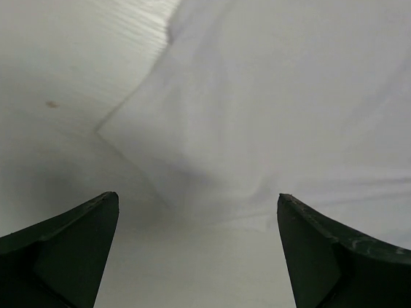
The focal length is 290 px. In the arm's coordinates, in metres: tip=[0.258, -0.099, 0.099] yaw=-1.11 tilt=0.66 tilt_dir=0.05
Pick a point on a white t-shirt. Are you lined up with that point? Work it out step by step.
White t-shirt: pixel (292, 99)
Where the gripper would land if lowered vertically: (168, 157)
Offset right in the picture ≈ 0.107 m
Offset up in the picture ≈ 0.044 m
Picture right, in the arm's axes = (cos(yaw), sin(yaw)) = (cos(-1.11), sin(-1.11)) = (0.445, -0.896)
Picture up, in the arm's axes = (-sin(yaw), cos(yaw)) = (0.896, 0.445)
Move = offset right · picture right + offset up · picture up = 0.107 · (0.445, -0.896) + 0.044 · (0.896, 0.445) = (0.087, -0.076) m
New position = tip + move = (0.258, -0.099) + (0.087, -0.076) = (0.345, -0.175) m
Length of the move = √(0.087² + (-0.076)²) = 0.116 m
Lined up (within 0.02 m)? 0.116 ≥ 0.02, so no
